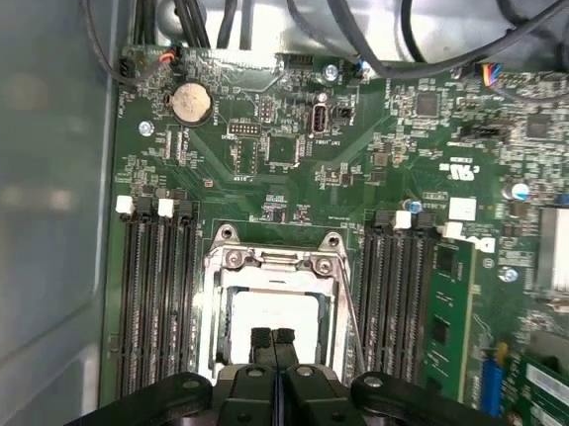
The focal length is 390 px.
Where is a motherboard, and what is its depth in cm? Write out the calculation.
Location: (276, 174)
Endpoints: (110, 224), (562, 245)
Size in pixels = sqrt((562 - 110)^2 + (245 - 224)^2) = 452 px
True size: about 23.1 cm
Distance = focal length * true size / size in pixels = 390 * 23.1 / 452 = 19.9 cm
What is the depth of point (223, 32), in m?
0.22
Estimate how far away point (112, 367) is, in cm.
20.8
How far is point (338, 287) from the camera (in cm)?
20.3
